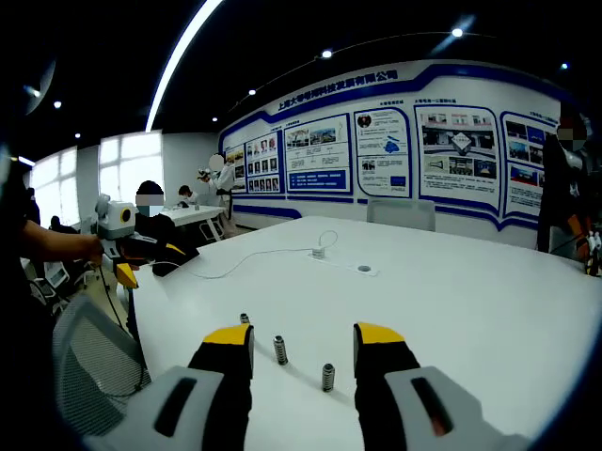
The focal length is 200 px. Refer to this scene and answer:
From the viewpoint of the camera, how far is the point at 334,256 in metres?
0.694

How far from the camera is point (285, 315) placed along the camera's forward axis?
39.1cm

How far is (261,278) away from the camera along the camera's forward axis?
1.817 feet

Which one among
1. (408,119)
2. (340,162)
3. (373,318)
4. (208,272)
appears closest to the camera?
(373,318)

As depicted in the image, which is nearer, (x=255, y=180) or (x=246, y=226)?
(x=255, y=180)

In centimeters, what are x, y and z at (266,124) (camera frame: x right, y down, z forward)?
(-67.0, -192.8, 311.0)

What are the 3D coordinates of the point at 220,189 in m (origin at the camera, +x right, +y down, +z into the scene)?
(-1.166, -0.606, 2.545)

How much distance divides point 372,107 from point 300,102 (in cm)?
118.1

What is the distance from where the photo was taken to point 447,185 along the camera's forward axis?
1.620m

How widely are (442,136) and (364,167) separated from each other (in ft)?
3.360

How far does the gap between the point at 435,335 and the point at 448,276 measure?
27.2 cm

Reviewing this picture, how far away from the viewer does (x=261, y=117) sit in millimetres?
3174

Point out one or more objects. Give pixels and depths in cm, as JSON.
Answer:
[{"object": "pins", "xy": [279, 349], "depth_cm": 25.6}]

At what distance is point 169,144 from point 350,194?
13.610 feet

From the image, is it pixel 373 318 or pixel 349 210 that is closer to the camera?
pixel 373 318

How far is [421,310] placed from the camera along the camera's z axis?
352mm

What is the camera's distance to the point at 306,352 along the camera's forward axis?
0.288 metres

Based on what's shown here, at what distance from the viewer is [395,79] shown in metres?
1.587
